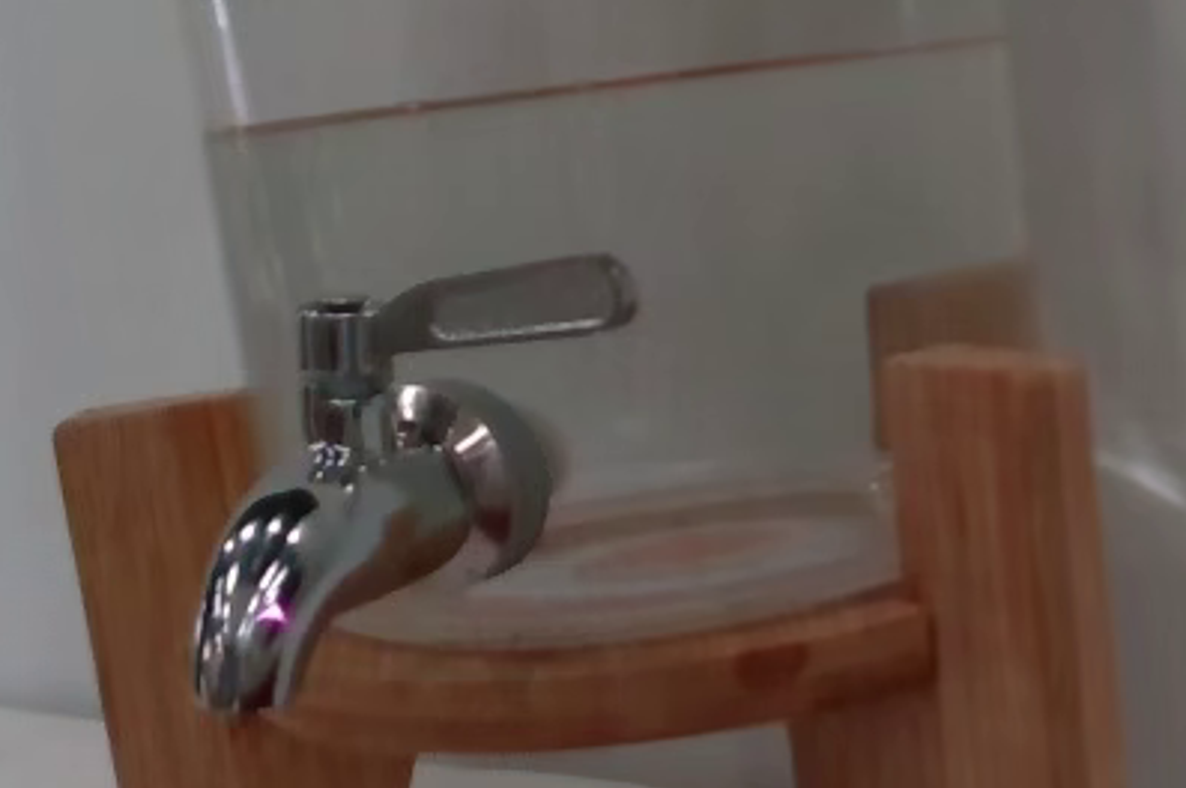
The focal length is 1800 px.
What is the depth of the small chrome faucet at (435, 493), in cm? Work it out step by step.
Physical span ≈ 3.9 cm
Edges: (310, 440), (535, 536)
Span in pixels = sqrt((535 - 310)^2 + (536 - 440)^2) = 245 px
Distance = focal length * physical span / span in pixels = 1800 * 3.9 / 245 = 28.7 cm
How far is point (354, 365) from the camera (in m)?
0.26
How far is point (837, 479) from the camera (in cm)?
30.3
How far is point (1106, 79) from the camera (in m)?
0.40
